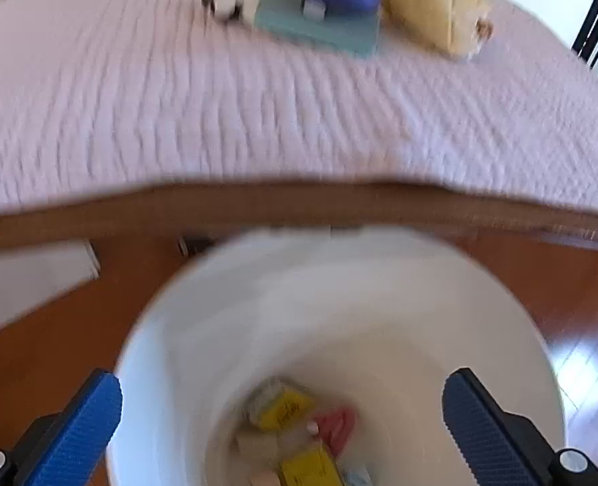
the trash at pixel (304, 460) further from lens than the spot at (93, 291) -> no
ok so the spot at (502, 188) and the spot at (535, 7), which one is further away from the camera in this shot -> the spot at (535, 7)
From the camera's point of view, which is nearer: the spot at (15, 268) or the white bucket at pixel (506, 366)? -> the white bucket at pixel (506, 366)
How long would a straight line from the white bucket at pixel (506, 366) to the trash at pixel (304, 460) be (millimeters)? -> 241 mm
